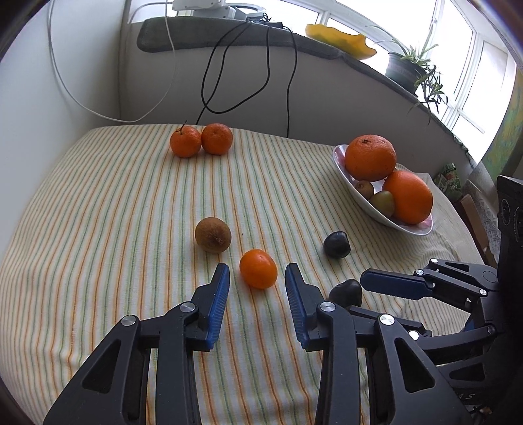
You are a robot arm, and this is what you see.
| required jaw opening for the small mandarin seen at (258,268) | 23 mm |
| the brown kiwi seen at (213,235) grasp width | 27 mm |
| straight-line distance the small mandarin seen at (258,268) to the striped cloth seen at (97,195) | 166 mm |
